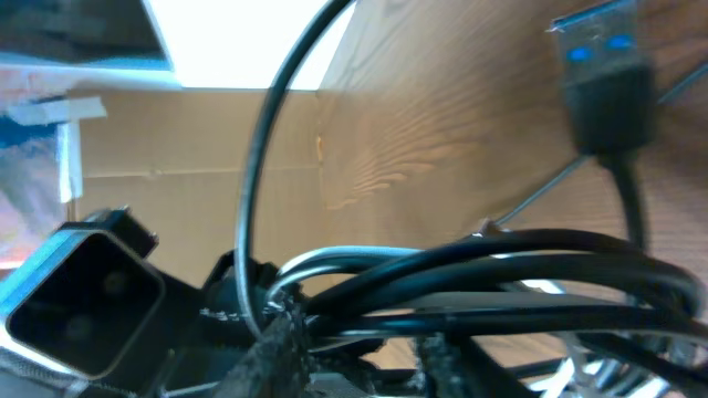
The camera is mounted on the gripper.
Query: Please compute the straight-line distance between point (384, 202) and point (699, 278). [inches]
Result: 16.2 inches
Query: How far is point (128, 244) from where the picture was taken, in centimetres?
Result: Point (128, 244) sits about 14.4 centimetres away.
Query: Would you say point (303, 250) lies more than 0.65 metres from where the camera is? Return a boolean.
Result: True
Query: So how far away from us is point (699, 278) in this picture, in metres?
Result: Estimated at 0.178 metres.
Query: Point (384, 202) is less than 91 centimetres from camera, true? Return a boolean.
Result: True
